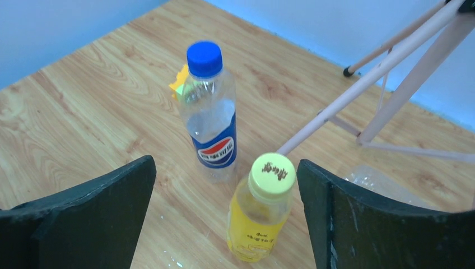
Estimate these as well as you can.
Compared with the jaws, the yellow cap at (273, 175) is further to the right in the image.
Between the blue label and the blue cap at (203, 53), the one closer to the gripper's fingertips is the blue cap.
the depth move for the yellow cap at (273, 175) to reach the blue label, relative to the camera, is farther
